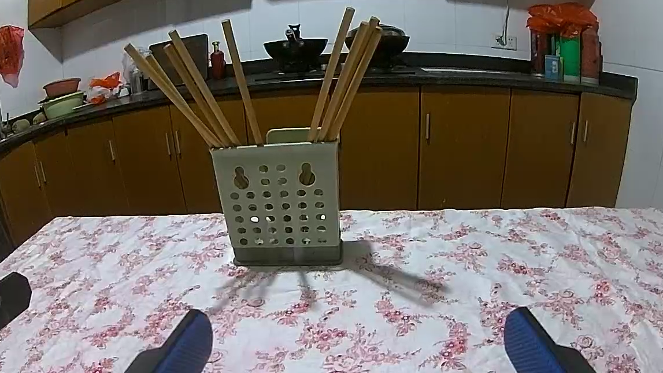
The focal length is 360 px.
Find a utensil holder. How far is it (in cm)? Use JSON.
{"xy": [279, 191], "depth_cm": 36.3}
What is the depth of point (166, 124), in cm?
147.0
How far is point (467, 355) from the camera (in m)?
0.270
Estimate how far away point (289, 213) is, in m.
0.376
